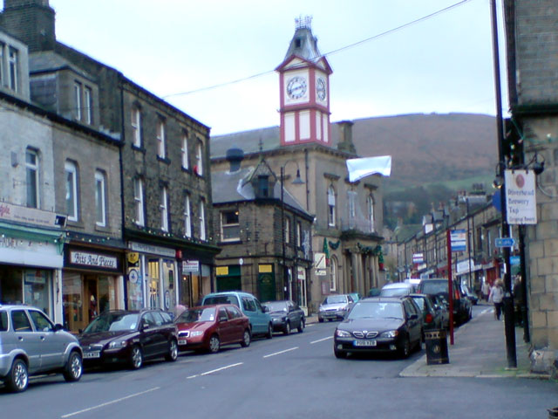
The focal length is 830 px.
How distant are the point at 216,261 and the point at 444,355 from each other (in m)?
35.0

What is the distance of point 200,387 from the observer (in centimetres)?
1562

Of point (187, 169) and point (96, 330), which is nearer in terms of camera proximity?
point (96, 330)

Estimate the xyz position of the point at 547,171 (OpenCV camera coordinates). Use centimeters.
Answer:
(517, -73, 1608)

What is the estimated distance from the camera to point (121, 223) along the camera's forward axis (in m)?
32.2

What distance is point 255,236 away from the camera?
168ft

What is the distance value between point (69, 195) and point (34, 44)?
24.1 feet

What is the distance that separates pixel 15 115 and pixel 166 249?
12.0 metres

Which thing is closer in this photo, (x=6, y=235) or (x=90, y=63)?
(x=6, y=235)

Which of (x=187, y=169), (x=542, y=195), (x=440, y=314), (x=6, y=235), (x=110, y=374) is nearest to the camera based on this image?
(x=542, y=195)

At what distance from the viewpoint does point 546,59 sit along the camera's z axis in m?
16.2

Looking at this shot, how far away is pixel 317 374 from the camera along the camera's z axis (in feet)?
57.0

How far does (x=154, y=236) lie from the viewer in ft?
113

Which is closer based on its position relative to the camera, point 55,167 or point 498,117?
point 498,117

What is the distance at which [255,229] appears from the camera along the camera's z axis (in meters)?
51.2

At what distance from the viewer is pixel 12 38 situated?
26844 millimetres

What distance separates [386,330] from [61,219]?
477 inches

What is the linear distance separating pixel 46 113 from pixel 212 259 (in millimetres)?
16639

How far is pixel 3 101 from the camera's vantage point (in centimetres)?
2512

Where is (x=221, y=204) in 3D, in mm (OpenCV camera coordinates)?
(-3572, -300, 52156)

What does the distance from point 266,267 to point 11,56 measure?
2702cm

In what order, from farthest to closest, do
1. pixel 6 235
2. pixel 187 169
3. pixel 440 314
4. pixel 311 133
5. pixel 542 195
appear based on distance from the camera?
pixel 311 133 > pixel 187 169 > pixel 440 314 > pixel 6 235 > pixel 542 195

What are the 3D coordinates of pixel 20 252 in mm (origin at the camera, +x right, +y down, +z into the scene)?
(-7766, 1297, 25047)
